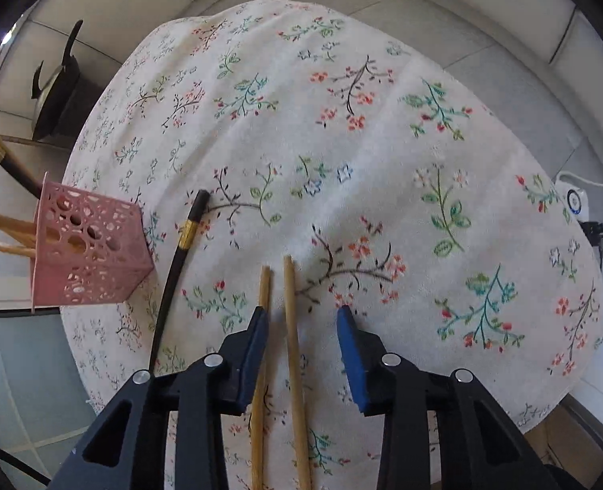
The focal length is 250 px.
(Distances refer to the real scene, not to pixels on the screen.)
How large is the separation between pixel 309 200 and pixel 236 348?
0.082 meters

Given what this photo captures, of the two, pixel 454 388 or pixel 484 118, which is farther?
pixel 484 118

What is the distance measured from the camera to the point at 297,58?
139mm

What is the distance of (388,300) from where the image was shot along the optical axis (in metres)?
0.113

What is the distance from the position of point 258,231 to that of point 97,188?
24.9 cm

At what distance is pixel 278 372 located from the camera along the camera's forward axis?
129 mm

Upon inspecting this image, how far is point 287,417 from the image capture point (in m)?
0.125

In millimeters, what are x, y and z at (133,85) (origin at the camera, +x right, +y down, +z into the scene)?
(-223, -215, 217)

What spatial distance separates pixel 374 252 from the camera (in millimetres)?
117

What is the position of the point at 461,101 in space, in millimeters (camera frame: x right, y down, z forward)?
(91, -83, 101)

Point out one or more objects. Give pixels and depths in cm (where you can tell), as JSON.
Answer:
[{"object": "basket", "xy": [88, 245]}, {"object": "gold band", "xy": [187, 235]}, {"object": "table", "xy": [487, 213], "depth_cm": 9.6}]

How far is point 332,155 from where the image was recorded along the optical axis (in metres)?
0.126

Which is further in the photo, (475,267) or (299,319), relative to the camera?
(299,319)

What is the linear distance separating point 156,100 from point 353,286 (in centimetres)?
26.3

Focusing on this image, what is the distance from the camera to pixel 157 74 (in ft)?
0.639

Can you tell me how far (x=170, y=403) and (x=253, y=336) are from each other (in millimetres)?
43

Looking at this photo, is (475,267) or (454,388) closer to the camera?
(454,388)

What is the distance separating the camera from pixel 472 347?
0.094 meters
